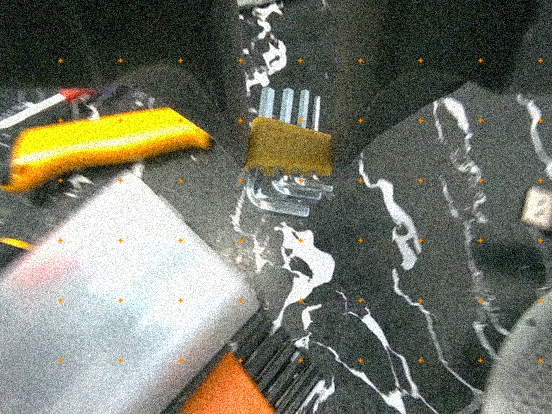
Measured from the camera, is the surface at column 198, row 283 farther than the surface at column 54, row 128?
no
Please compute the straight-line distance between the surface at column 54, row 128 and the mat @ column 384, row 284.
208 mm
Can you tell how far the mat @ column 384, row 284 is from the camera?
183 mm
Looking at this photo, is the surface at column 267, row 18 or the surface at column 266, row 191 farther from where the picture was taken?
the surface at column 267, row 18
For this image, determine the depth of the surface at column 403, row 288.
181 mm
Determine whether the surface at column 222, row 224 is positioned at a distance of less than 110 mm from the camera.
no
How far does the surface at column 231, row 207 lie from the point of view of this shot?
211 mm
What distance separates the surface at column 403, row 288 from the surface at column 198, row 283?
99 mm
